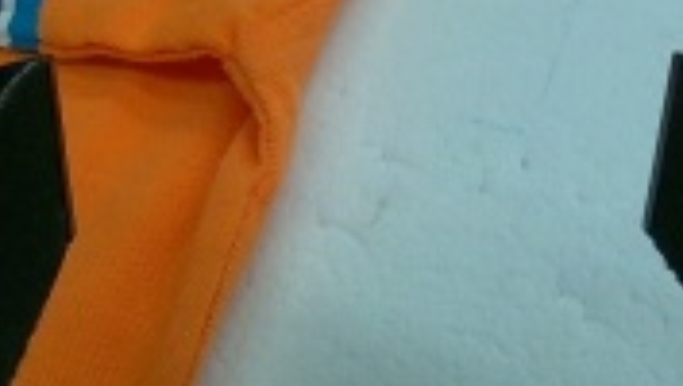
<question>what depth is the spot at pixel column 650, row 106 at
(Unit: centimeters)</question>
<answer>That's 17.5 centimeters.</answer>
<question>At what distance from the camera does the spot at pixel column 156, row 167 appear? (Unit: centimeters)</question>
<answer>Around 17.3 centimeters.</answer>
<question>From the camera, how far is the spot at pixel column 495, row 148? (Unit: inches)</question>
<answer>Close to 6.8 inches.</answer>
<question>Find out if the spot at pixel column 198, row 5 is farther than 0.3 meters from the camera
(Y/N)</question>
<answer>N</answer>
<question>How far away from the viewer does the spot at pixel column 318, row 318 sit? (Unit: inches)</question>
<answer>Roughly 6.0 inches.</answer>
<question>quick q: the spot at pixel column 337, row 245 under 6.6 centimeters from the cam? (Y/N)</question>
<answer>N</answer>
